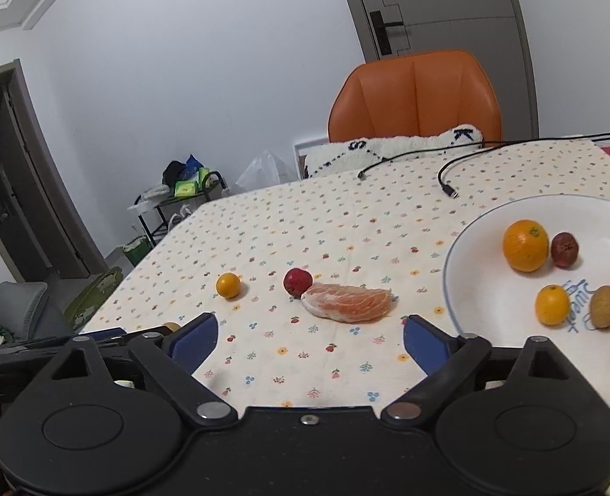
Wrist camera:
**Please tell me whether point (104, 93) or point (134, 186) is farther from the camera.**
point (134, 186)

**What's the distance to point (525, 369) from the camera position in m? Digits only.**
0.06

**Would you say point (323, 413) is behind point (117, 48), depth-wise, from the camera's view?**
No.

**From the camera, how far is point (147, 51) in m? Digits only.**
1.57

